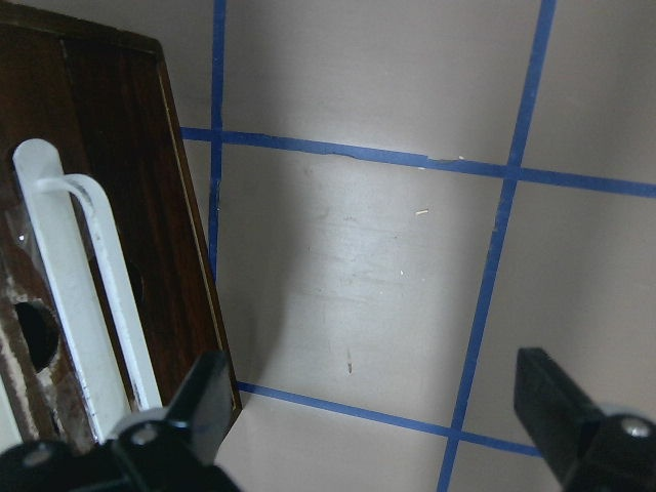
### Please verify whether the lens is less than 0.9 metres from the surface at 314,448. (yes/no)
Yes.

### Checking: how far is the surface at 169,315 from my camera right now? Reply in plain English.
The camera is separated from the surface at 169,315 by 0.369 metres.

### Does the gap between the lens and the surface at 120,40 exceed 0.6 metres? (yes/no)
No.

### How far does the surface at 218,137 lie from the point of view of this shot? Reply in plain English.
The range from the camera to the surface at 218,137 is 0.399 metres.

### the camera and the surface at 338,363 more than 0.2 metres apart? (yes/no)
Yes.

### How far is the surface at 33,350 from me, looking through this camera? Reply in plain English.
Along the camera's viewing axis, the surface at 33,350 is 0.256 metres out.

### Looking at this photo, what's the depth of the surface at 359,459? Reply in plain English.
Along the camera's viewing axis, the surface at 359,459 is 0.461 metres out.

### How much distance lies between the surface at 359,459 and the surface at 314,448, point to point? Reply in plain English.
The distance of the surface at 359,459 from the surface at 314,448 is about 0.045 metres.

